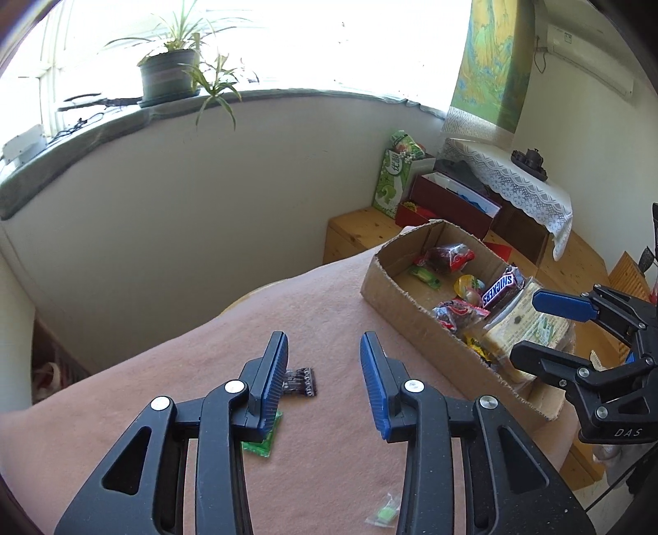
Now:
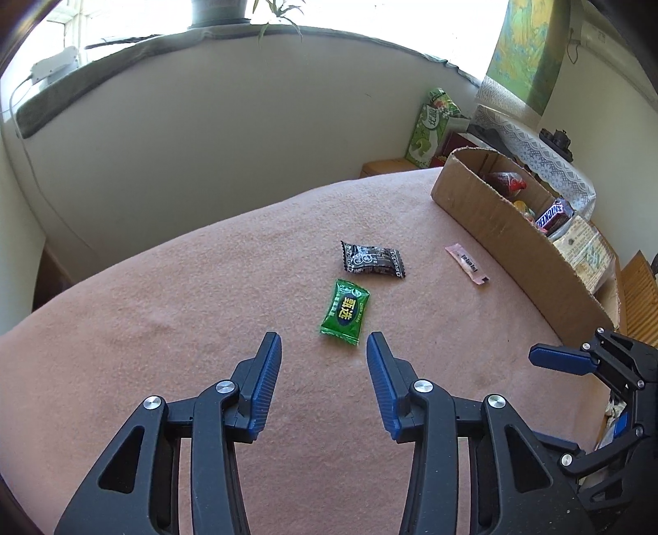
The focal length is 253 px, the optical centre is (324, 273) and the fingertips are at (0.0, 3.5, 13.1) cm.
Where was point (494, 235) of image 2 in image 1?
[419, 337]
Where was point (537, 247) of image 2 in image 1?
[460, 353]
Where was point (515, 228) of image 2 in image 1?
[436, 334]
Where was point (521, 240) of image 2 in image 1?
[445, 346]
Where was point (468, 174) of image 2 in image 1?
[388, 282]
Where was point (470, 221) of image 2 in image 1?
[397, 322]
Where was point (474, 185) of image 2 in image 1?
[394, 292]
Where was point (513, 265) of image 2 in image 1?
[440, 363]
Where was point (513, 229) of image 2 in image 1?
[434, 335]
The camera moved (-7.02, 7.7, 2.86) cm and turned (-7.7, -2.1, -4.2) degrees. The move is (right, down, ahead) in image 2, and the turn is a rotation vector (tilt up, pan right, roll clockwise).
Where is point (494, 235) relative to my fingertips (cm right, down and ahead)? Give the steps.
Same point in image 1: (419, 337)
Lens distortion: too large to triangulate
Depth: about 20.9 cm
Right of the camera: about 16.9 cm
Down from the camera: about -3.8 cm
Offset = (right, down, depth) - fingertips = (16.9, -3.8, 20.9) - (0.0, 3.5, 13.1) = (16.9, -7.3, 7.8) cm
Between the fingers? no
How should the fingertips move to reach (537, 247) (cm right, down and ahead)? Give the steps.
Same point in image 1: (460, 353)
Lens distortion: too large to triangulate
Depth: about 16.6 cm
Right of the camera: about 19.1 cm
Down from the camera: about -2.3 cm
Offset = (right, down, depth) - fingertips = (19.1, -2.3, 16.6) - (0.0, 3.5, 13.1) = (19.1, -5.8, 3.5) cm
Between the fingers? no
